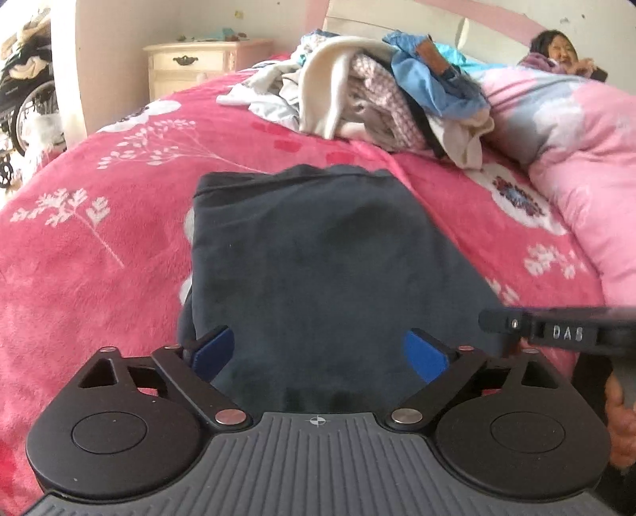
How far back from the lens is the dark grey folded garment located at (318,258)? Report lengths in mm. Leave out the unit.
242

Is there a pink flowered blanket in view? Reply YES or NO.
YES

Is the surface at (160,340) nearer to the camera than the surface at (364,127), or the other way round?
surface at (160,340)

